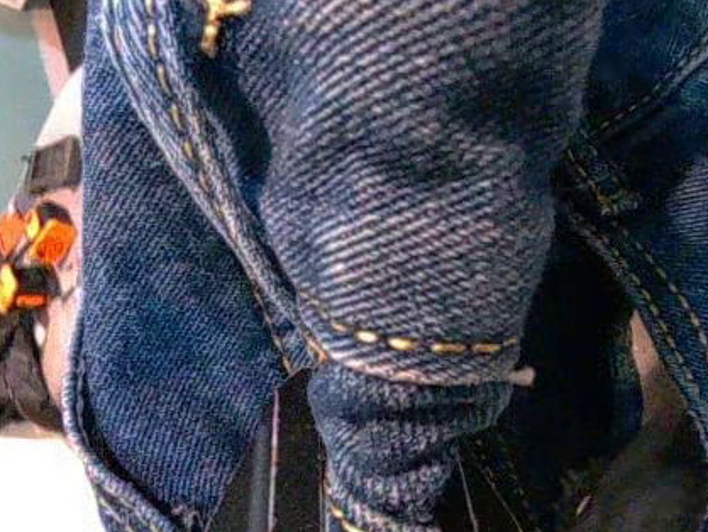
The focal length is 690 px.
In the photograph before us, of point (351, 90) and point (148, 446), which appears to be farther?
point (148, 446)

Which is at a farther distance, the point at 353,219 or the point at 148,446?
the point at 148,446

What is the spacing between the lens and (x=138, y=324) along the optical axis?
0.338 feet

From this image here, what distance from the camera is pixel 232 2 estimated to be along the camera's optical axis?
0.07 m

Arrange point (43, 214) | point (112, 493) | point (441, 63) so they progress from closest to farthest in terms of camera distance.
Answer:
1. point (441, 63)
2. point (112, 493)
3. point (43, 214)

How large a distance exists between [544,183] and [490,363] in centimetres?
1.7

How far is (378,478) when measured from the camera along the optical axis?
65 mm

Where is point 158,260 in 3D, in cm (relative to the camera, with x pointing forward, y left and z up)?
(10.1, 2.9, 0.1)

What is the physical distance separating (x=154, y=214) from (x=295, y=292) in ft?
0.13

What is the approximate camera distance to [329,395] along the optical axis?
0.07 metres

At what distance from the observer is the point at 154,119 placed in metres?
0.08

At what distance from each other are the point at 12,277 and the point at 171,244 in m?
0.86

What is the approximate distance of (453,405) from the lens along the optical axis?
0.211ft

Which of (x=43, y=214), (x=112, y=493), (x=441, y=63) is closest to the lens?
(x=441, y=63)

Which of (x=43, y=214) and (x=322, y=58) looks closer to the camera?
(x=322, y=58)

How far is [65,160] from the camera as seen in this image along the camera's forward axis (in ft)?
2.88

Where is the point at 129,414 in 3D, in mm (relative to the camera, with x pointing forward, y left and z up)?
(106, 36, -23)

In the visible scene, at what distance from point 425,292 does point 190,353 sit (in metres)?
0.06

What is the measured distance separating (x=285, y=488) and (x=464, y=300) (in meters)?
0.03

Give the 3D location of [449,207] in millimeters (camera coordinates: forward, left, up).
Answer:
(62, -8, 5)

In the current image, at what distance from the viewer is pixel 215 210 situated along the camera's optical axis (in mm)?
75

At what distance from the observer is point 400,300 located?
63mm
